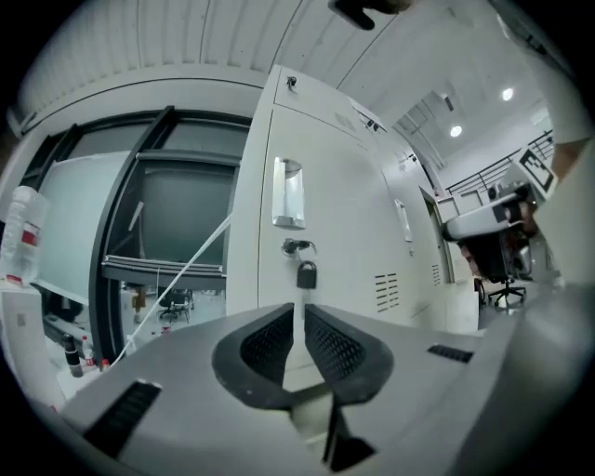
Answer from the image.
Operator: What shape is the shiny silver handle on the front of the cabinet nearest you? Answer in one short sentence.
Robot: It is a tall, upright rectangle.
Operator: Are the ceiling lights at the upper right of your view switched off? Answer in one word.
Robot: No
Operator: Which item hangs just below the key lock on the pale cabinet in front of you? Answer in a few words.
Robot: A dark padlock
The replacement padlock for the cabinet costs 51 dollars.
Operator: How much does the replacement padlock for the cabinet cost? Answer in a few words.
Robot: 51 dollars
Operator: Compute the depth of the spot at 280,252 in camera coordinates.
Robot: 15.1 cm, roughly.
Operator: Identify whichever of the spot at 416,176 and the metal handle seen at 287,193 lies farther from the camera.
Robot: The spot at 416,176 is farther.
